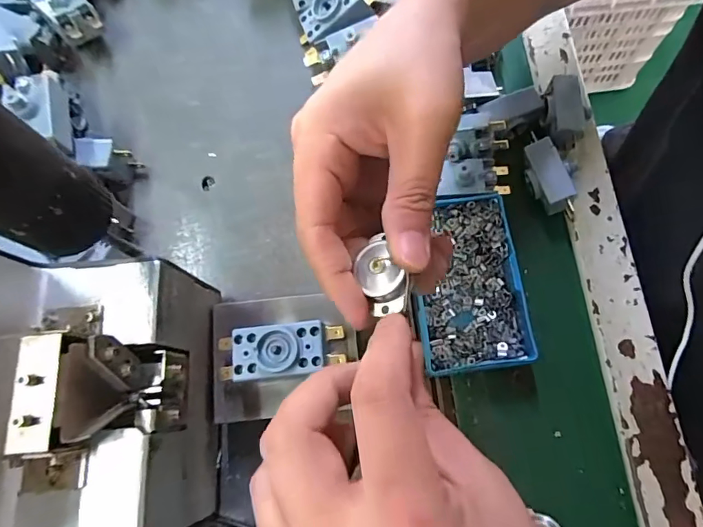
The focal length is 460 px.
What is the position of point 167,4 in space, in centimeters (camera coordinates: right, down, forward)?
(-13.7, -19.6, 36.4)

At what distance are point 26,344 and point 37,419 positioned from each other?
29 millimetres

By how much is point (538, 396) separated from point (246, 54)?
31.7cm

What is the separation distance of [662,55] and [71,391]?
118.0cm

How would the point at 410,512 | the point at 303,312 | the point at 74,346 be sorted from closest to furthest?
1. the point at 410,512
2. the point at 74,346
3. the point at 303,312

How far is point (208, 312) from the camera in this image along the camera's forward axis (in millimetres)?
271

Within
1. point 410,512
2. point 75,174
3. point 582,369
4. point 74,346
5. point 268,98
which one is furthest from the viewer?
point 268,98

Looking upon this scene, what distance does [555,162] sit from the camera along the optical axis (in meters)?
0.302

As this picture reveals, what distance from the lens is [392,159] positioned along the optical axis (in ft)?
0.582

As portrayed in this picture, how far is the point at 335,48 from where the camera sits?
0.309 metres

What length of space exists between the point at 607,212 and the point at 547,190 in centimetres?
5.5

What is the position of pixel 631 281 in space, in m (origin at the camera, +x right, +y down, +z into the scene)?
(0.194, 0.012, 0.299)

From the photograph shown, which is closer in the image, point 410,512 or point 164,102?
point 410,512

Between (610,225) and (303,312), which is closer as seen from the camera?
(303,312)

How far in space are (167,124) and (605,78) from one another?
42.52 inches

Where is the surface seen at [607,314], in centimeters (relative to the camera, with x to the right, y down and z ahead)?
(17.3, 3.4, 29.3)

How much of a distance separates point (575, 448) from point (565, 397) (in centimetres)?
3.2

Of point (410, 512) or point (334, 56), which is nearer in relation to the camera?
point (410, 512)

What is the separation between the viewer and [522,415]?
0.286 metres

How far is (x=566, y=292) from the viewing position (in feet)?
1.015

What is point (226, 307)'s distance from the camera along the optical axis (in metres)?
0.268

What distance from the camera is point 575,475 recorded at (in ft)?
0.889

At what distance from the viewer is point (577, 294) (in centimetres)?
30.8
